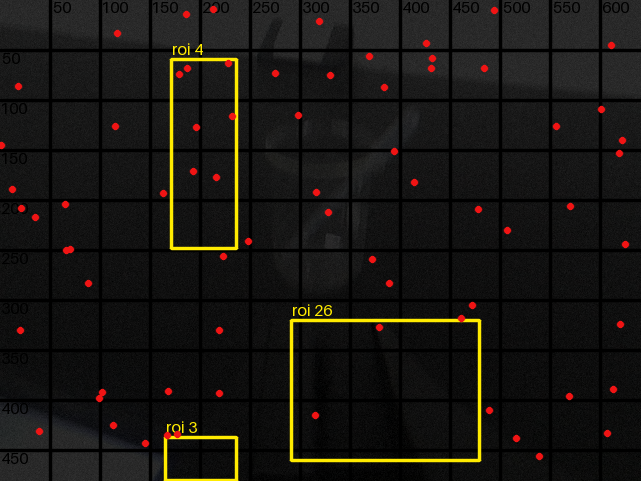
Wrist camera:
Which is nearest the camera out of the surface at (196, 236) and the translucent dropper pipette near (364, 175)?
the translucent dropper pipette near (364, 175)
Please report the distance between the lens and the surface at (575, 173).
52.3 cm
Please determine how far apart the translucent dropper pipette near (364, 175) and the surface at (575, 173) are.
31.1 cm
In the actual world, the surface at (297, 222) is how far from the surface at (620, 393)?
21.7 cm
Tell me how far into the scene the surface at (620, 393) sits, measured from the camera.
28.3 cm
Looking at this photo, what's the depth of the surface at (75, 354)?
29.2 cm
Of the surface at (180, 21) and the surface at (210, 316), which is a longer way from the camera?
the surface at (180, 21)
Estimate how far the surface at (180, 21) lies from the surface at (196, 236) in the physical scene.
67.5 cm
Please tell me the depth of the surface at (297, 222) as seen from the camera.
33.7 cm
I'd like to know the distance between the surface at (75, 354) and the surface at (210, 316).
8.0 cm
